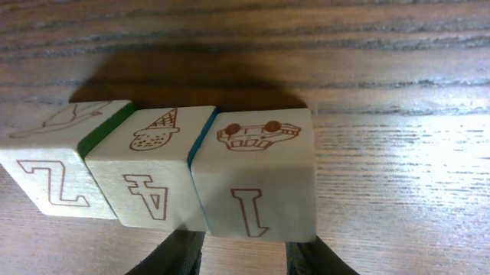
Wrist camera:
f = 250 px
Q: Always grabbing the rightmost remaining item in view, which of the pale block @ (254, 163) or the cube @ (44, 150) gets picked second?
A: The cube.
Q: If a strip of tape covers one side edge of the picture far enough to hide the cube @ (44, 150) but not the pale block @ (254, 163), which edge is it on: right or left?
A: Left.
